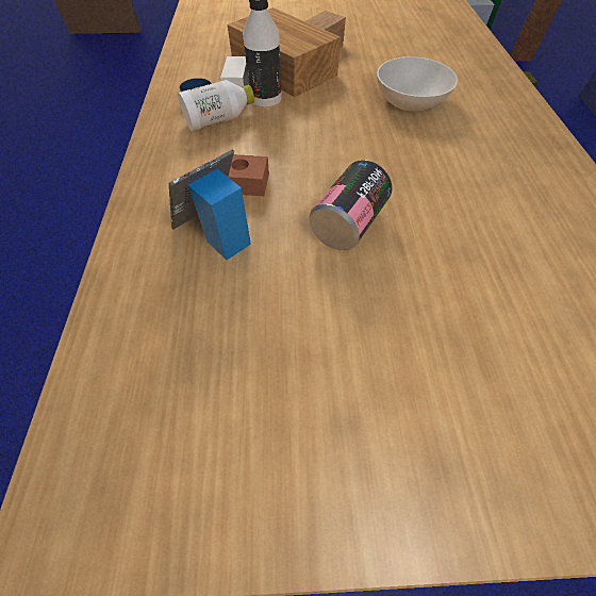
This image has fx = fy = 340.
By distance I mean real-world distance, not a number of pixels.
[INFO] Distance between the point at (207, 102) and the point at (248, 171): 18 cm
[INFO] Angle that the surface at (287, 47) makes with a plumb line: 89 degrees
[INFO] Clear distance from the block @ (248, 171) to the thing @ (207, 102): 12 cm
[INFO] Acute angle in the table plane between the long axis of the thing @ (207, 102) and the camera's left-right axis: 29 degrees
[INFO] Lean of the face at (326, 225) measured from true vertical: 0 degrees
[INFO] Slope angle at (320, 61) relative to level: 90 degrees
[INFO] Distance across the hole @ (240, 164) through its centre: 3 cm
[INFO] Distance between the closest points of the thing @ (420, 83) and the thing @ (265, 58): 18 cm
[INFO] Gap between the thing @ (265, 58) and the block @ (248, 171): 20 cm
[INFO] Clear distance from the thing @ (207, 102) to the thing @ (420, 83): 23 cm
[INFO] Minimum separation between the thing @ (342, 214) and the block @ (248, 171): 10 cm
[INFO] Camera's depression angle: 58 degrees
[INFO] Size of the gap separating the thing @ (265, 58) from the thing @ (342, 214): 28 cm
